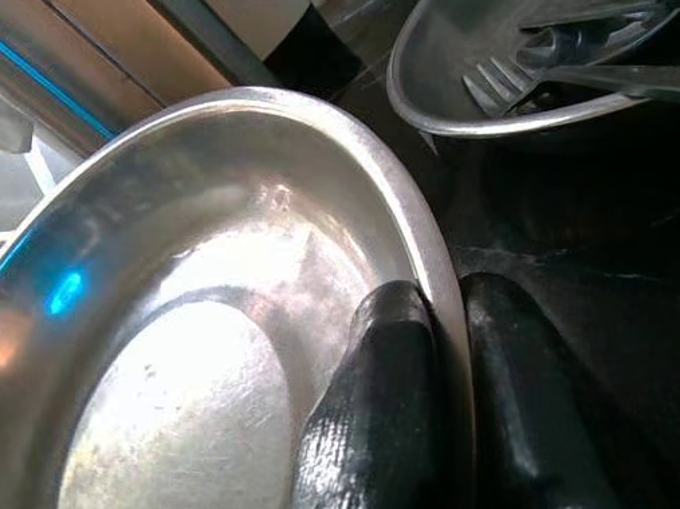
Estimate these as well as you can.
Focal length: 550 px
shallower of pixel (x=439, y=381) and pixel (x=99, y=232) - Pixel (x=439, y=381)
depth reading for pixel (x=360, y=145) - 4.5in
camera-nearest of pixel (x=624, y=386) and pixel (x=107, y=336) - Pixel (x=624, y=386)
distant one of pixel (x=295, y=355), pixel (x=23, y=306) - Pixel (x=23, y=306)
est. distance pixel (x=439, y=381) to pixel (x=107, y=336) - 6.1in
